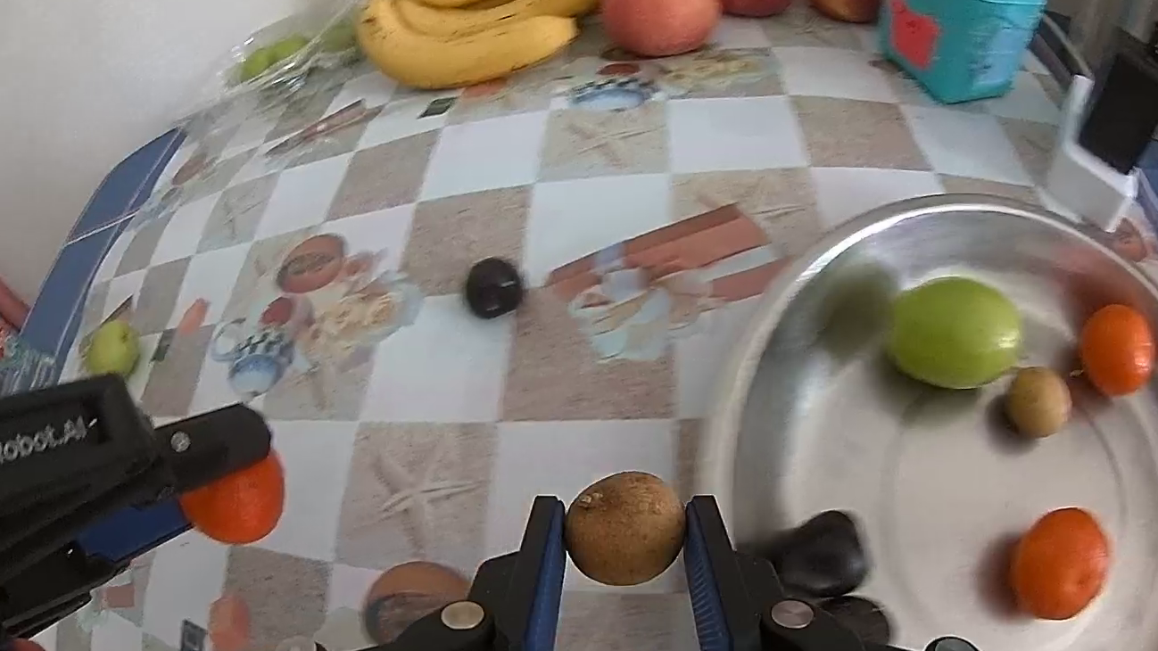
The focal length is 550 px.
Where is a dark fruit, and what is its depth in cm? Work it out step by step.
Location: (493, 287)
Opposite edges: (463, 297), (523, 277)
Span in pixels = √((523 − 463)² + (297 − 277)²) = 63 px
Real span ≈ 2.6 cm
Depth = focal length × real span / span in pixels = 550 × 2.6 / 63 = 22.7 cm
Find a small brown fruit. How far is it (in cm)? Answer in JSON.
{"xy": [626, 527], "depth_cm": 10.4}
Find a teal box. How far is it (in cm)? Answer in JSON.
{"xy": [960, 17], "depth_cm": 19.8}
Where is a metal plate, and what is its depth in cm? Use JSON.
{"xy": [934, 518], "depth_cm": 16.0}
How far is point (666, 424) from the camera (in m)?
0.193
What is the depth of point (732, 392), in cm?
15.9
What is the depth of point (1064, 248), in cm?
16.8
